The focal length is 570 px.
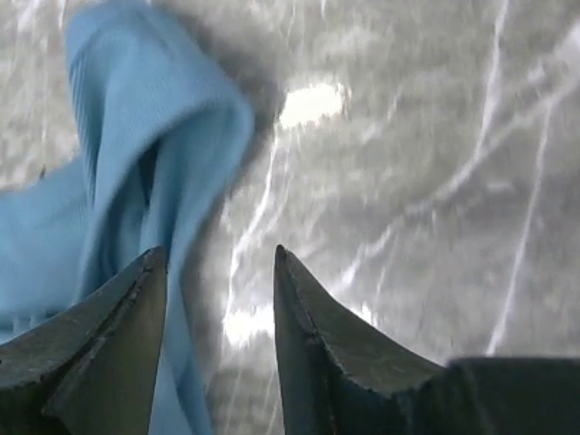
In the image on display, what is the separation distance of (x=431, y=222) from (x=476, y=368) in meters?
0.188

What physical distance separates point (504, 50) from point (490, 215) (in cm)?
5.9

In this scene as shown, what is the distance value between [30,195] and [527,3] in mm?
226

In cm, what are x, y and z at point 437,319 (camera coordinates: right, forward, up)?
(5.6, 22.5, -3.9)

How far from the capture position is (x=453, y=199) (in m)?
0.215

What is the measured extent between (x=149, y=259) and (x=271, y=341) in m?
0.121

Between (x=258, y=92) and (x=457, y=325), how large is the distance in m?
0.120

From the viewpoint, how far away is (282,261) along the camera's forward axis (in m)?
0.137

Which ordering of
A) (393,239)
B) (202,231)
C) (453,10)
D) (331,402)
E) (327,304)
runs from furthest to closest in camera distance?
(202,231) → (393,239) → (453,10) → (327,304) → (331,402)

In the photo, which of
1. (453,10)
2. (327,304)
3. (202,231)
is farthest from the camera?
(202,231)

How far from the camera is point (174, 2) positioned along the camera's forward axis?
229mm

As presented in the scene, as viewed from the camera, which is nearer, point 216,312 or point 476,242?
point 476,242

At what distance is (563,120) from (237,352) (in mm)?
158

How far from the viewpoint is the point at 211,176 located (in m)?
0.234

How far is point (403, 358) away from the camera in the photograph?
81 millimetres

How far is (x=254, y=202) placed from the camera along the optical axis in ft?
0.774

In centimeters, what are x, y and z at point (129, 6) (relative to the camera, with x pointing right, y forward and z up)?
(-6.3, 21.4, 8.3)

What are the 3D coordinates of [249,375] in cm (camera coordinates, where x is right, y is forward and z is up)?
(-1.8, 25.1, -7.0)

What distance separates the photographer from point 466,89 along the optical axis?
0.207m

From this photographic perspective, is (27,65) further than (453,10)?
Yes

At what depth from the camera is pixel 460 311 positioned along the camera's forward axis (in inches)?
8.74

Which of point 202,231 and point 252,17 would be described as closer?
point 252,17

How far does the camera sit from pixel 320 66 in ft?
0.717
